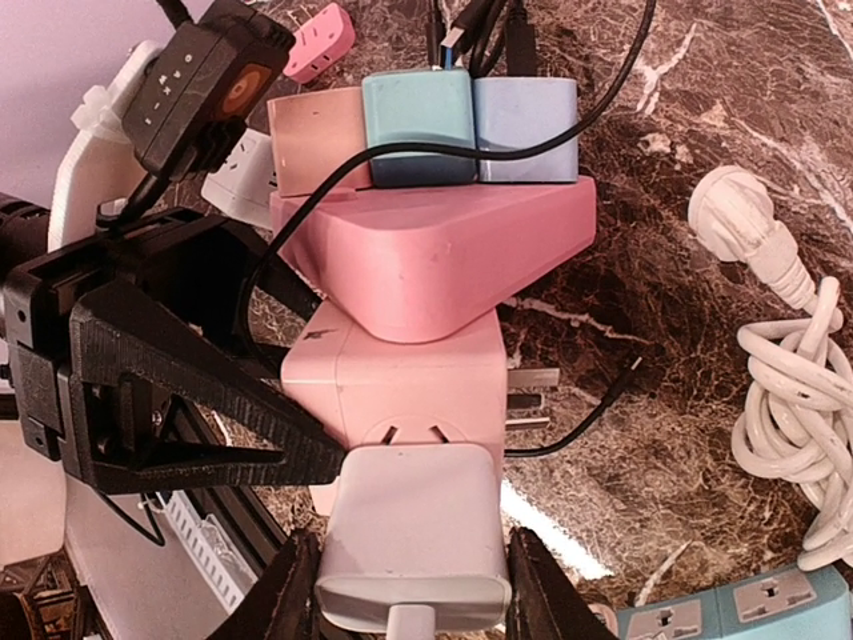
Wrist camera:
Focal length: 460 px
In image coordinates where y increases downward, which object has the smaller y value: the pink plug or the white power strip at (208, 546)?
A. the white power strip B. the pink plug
B

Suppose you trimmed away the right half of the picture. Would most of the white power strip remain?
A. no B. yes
B

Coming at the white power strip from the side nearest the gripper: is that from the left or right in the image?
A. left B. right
B

